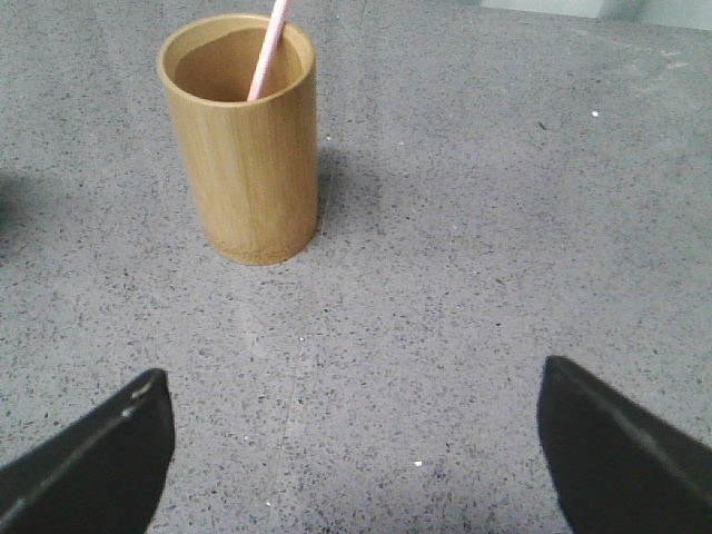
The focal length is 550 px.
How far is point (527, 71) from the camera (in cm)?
51.3
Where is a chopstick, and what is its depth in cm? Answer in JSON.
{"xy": [268, 50], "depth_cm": 30.2}
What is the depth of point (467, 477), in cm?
28.5
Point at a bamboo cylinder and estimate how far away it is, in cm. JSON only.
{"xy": [243, 138], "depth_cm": 27.1}
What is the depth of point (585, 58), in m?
0.530
